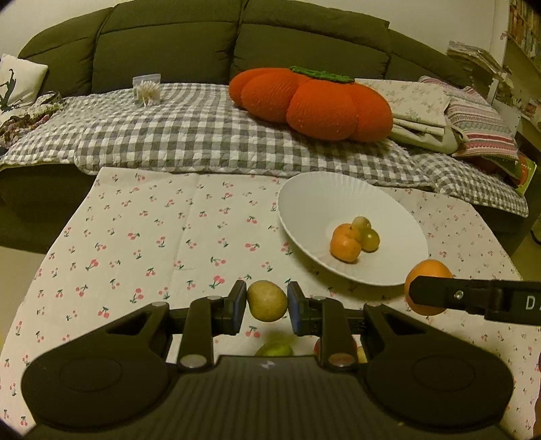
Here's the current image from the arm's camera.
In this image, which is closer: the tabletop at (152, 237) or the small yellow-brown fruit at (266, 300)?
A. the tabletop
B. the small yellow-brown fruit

B. the small yellow-brown fruit

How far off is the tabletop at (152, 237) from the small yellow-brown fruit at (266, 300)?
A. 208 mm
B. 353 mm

A. 208 mm

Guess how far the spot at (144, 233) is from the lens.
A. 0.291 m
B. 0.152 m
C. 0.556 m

A. 0.291 m

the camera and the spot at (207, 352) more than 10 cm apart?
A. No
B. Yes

A. No

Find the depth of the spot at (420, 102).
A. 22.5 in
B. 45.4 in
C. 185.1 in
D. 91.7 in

A. 22.5 in

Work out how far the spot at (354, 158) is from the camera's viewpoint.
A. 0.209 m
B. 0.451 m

B. 0.451 m

